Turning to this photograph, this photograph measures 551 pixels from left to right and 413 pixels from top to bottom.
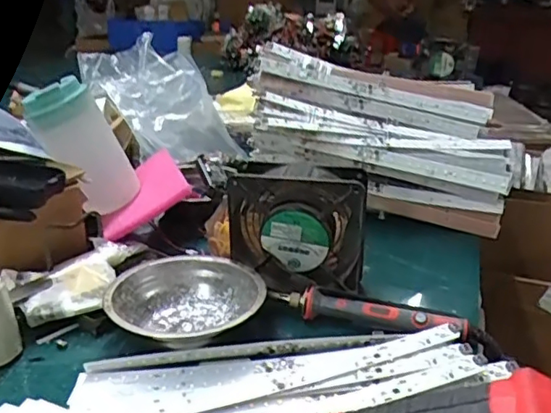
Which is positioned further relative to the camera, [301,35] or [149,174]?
[301,35]

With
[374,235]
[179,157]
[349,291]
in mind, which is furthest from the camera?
[179,157]

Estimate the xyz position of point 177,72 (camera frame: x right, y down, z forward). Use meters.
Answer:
(-0.153, -0.209, 0.900)

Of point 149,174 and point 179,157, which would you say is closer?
point 149,174

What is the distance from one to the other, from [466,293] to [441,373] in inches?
7.64

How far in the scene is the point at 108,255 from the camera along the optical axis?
55.1cm

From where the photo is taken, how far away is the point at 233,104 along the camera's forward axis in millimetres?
1047

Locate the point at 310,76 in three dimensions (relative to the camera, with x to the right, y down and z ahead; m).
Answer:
(0.044, -0.161, 0.717)

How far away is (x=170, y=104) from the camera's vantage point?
35.66 inches

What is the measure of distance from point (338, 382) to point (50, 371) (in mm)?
222

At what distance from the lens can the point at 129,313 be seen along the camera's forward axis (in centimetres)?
49.3

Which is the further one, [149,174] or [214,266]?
[149,174]

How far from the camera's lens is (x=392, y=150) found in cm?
65.9

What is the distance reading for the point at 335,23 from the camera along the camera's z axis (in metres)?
1.70

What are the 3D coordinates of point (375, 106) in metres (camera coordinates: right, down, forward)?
(0.123, -0.123, 0.717)

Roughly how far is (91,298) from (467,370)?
1.006ft

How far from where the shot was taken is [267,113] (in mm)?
679

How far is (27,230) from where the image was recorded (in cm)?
52.7

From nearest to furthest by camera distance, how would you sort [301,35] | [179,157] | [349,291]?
[349,291] < [179,157] < [301,35]

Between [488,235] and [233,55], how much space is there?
120.8 cm

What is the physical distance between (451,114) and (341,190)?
27.7 centimetres

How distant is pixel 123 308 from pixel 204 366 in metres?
0.09

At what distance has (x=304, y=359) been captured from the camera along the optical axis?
445 millimetres
